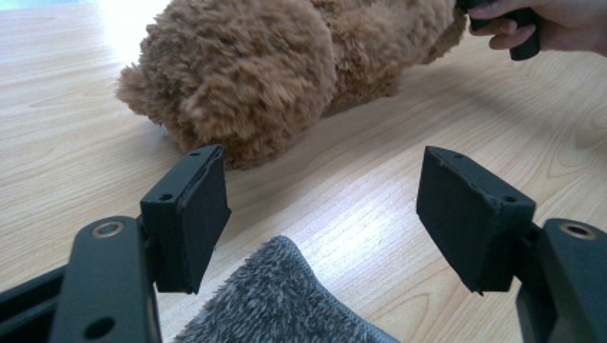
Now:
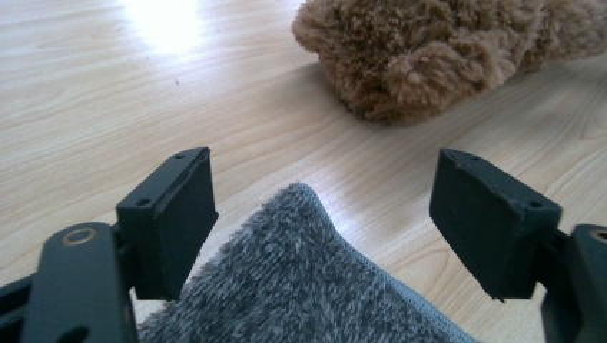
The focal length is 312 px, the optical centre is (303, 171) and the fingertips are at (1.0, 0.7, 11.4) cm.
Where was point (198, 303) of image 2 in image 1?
out of view
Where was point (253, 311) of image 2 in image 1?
out of view
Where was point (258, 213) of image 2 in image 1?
[241, 269]
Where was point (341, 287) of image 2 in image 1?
[323, 340]
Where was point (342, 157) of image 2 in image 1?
[325, 205]
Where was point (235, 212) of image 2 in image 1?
[221, 264]
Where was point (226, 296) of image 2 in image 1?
out of view
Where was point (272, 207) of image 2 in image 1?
[255, 262]
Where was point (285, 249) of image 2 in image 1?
[267, 304]
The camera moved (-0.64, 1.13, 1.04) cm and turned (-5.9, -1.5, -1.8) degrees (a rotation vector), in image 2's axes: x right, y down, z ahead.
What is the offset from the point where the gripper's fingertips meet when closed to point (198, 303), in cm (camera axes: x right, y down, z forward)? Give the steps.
Match in image 1: out of view, so can't triangulate
Depth by eye ≈ 13.8 cm
Right of the camera = (x - centre x) * depth / focal length = (198 - 303) * 13.8 / 312 = -4.6 cm
Down from the camera = (y - centre y) * depth / focal length = (303 - 171) * 13.8 / 312 = 5.8 cm
From the fingertips = (right, down, depth) - fingertips = (-4.6, 5.8, 13.8) - (1.0, 0.7, 11.4) = (-5.6, 5.1, 2.4) cm
Between the fingers? no
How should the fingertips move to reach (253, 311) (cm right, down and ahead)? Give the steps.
Match in image 1: out of view, so can't triangulate
Depth by eye ≈ 14.2 cm
Right of the camera = (x - centre x) * depth / focal length = (253 - 303) * 14.2 / 312 = -2.3 cm
Down from the camera = (y - centre y) * depth / focal length = (311 - 171) * 14.2 / 312 = 6.4 cm
From the fingertips = (right, down, depth) - fingertips = (-2.3, 6.4, 14.2) - (1.0, 0.7, 11.4) = (-3.3, 5.7, 2.8) cm
Between the fingers? no
